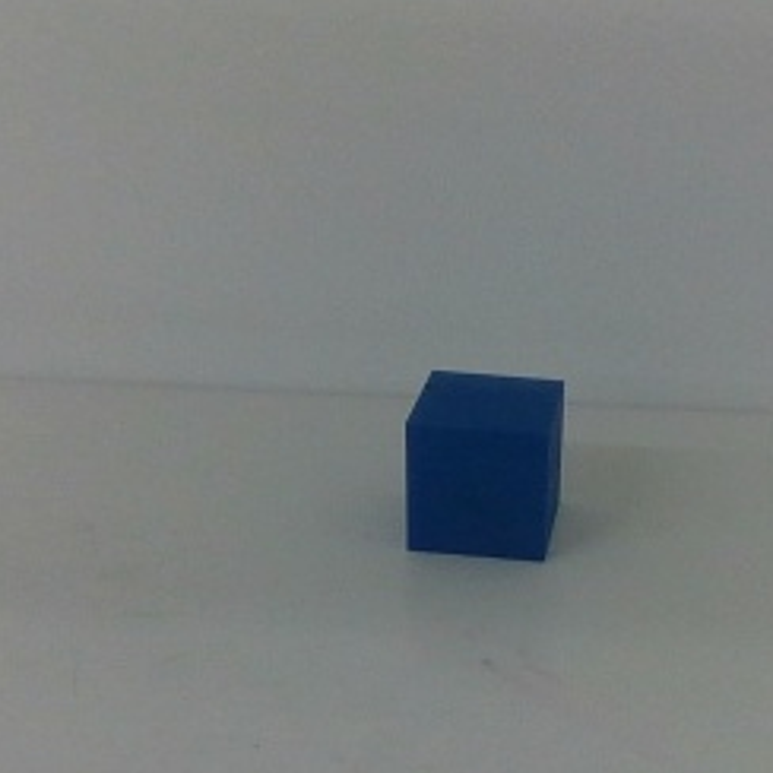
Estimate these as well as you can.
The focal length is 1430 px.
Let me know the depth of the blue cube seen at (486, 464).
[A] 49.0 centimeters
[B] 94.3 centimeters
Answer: [A] 49.0 centimeters
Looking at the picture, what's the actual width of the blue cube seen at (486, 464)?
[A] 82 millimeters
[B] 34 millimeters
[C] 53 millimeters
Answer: [C] 53 millimeters
